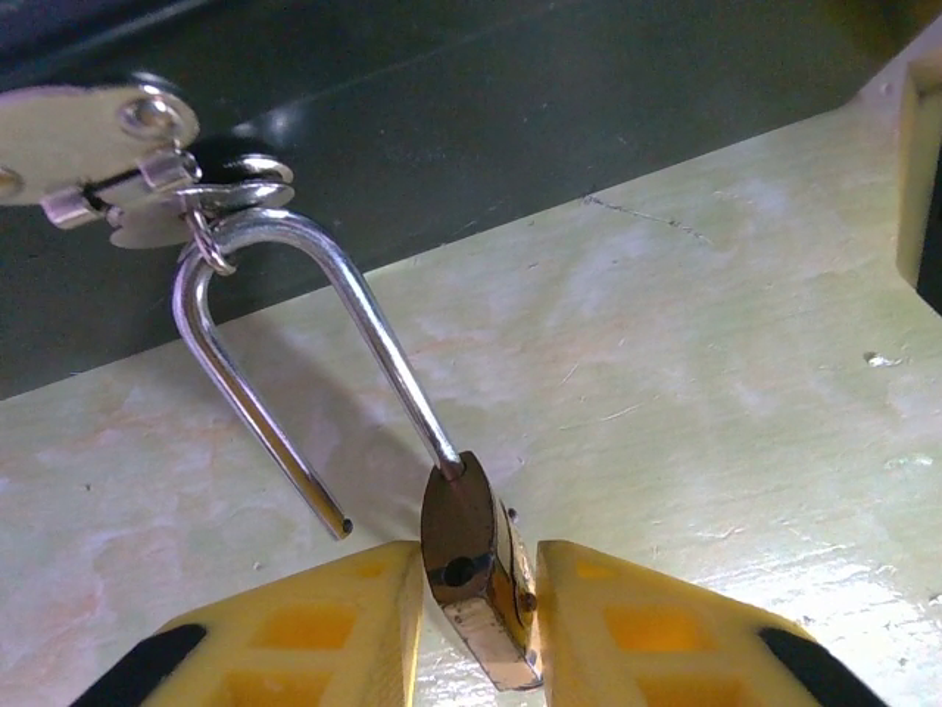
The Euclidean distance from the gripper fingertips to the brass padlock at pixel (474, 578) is 13 mm.
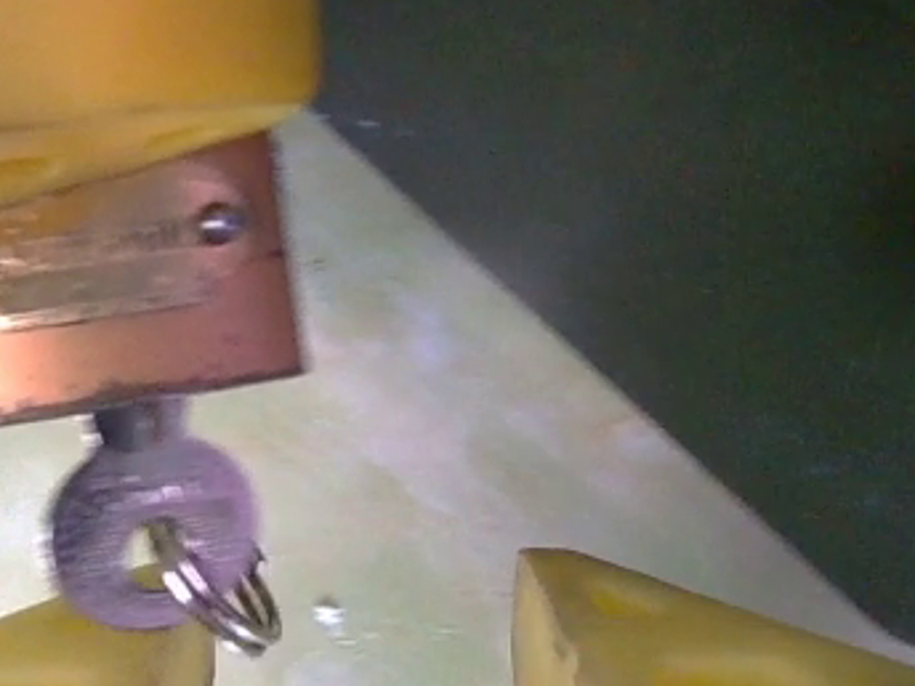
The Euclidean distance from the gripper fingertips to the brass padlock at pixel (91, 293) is 41 mm.
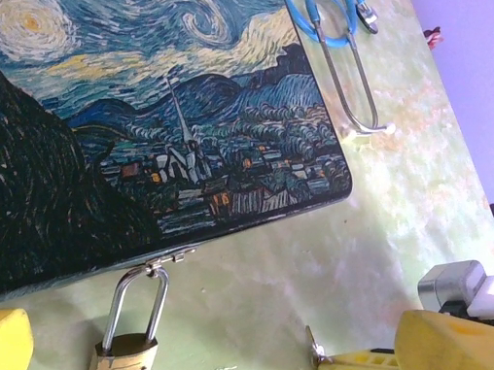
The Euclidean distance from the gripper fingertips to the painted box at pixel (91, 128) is 76 mm.
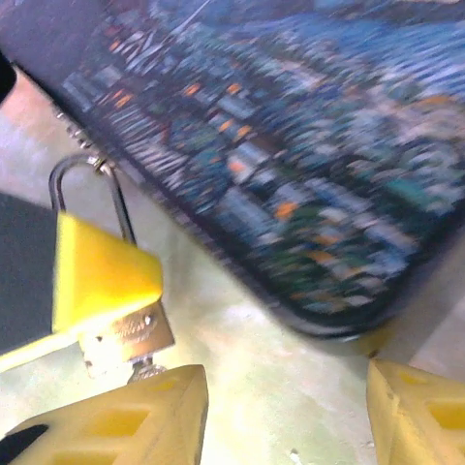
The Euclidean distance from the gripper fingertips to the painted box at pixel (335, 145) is 57 mm.
